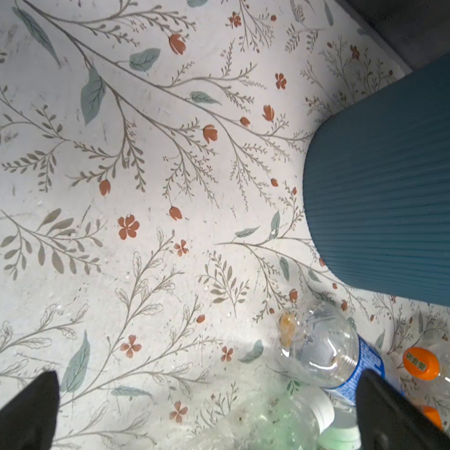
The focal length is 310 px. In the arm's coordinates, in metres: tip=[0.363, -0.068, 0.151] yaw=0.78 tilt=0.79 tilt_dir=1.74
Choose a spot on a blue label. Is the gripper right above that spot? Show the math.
Blue label: pixel (370, 359)
Going straight down, the gripper lands at: (104, 322)
Gap right in the picture ≈ 0.207 m
Gap up in the picture ≈ -0.039 m
Picture right, in the arm's axes = (cos(yaw), sin(yaw)) = (cos(0.78), sin(0.78)) = (0.711, 0.703)
Picture up, in the arm's axes = (-sin(yaw), cos(yaw)) = (-0.703, 0.711)
Move = gap right × picture right + gap up × picture up = 0.207 × (0.711, 0.703) + (-0.039) × (-0.703, 0.711) = (0.175, 0.118) m
New position = tip + move = (0.363, -0.068) + (0.175, 0.118) = (0.538, 0.050) m
Distance to move = √(0.175² + 0.118²) = 0.211 m
Lined up (within 0.02 m)? 0.211 ≥ 0.02, so no
